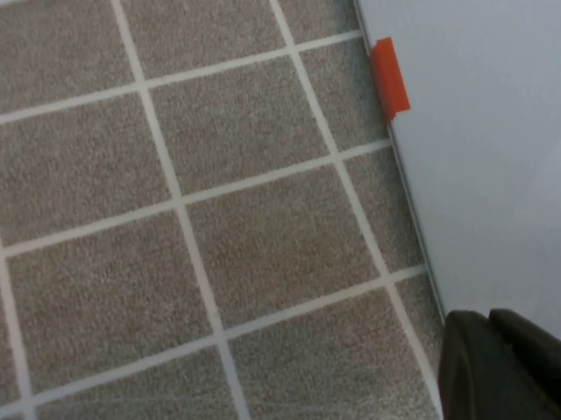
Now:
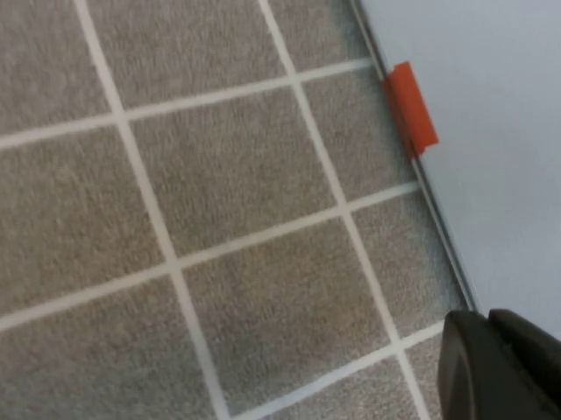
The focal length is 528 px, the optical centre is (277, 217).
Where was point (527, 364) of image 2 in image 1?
on the gripper
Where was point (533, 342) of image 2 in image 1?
on the gripper
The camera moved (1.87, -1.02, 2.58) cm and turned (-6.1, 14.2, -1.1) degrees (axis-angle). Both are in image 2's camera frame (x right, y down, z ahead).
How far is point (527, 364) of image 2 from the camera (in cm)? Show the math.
Same point in image 1: it moves with the camera, so can't triangulate
Depth ≈ 8.8 cm
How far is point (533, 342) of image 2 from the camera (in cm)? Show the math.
Same point in image 1: it moves with the camera, so can't triangulate
Depth ≈ 9.4 cm
